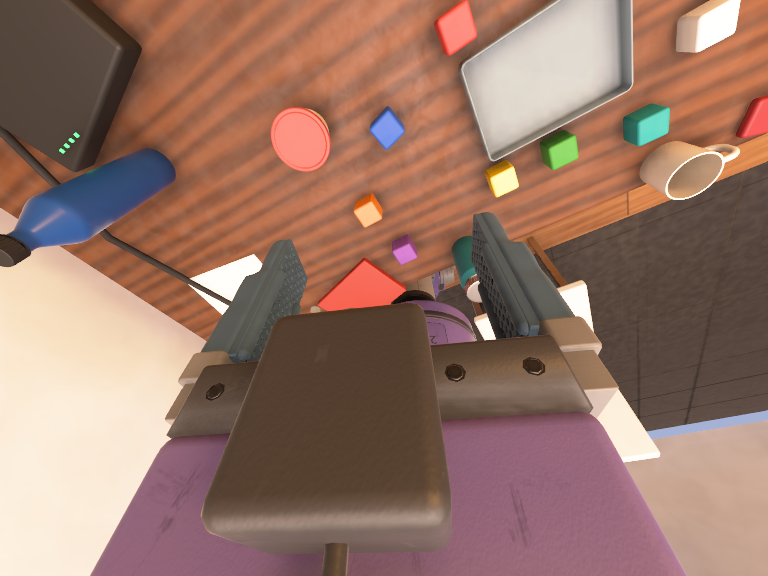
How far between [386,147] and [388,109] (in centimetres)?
5.4

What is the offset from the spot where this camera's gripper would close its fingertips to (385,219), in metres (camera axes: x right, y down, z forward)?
(0.004, -0.126, 0.460)

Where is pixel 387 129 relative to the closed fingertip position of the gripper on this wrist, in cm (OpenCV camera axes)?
(0.6, -23.5, 30.7)

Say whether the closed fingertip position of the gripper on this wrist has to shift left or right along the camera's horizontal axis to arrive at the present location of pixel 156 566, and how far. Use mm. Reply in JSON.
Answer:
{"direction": "left", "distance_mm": 38}

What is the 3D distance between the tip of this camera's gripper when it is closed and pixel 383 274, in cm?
53.8

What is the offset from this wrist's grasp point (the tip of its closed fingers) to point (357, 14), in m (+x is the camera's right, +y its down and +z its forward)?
(-0.037, -0.368, 0.251)

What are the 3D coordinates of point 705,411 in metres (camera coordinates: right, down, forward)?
(3.032, 1.165, 2.700)

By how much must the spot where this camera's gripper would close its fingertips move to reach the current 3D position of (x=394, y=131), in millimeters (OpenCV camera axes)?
(17, -233, 309)

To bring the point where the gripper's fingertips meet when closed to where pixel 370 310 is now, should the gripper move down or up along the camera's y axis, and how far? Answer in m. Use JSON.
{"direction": "down", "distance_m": 0.026}

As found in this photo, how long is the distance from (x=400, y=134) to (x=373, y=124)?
4.6cm

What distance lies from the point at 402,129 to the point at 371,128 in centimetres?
5.0

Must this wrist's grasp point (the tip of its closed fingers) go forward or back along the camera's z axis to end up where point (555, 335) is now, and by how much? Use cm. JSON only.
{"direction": "back", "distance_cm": 7.6}

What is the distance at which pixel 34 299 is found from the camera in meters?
0.899

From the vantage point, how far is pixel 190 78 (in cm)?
45.8

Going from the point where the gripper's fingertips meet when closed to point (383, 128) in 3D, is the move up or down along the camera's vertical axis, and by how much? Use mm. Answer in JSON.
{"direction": "up", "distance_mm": 236}

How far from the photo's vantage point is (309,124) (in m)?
0.447

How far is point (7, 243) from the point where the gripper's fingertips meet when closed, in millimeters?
458

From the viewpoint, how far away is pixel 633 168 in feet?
1.780

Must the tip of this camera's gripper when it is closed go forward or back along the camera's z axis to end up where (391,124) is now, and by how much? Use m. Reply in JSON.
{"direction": "forward", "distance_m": 0.302}

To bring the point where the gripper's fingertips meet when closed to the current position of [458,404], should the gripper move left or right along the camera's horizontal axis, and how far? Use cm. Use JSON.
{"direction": "right", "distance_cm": 1.6}
